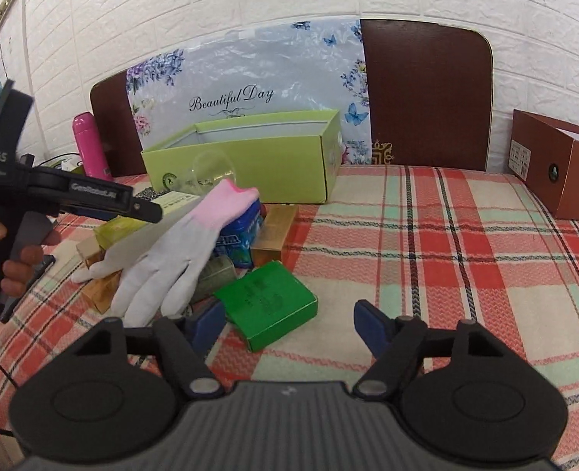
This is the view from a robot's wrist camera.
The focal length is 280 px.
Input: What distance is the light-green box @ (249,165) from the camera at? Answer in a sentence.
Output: Looking through the camera, the light-green box @ (249,165) is about 34.7 cm away.
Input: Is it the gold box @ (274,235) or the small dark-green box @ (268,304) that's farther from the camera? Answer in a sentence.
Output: Comparing the small dark-green box @ (268,304) and the gold box @ (274,235), the more distant object is the gold box.
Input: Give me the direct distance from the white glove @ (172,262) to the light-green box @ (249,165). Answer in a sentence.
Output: The distance from the white glove @ (172,262) to the light-green box @ (249,165) is 16.5 cm.
